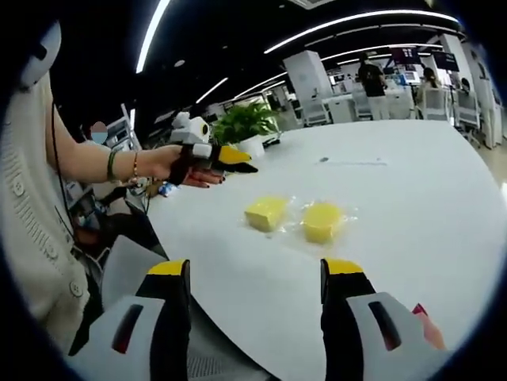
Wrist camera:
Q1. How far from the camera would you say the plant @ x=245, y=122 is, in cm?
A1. It's 83.2 cm away.

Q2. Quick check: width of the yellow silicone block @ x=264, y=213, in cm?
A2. Something like 9.0 cm.

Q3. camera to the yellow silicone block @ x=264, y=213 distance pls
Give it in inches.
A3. It's about 15.1 in away.

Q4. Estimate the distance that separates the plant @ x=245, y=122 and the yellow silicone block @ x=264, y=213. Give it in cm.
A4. Just about 60.8 cm.

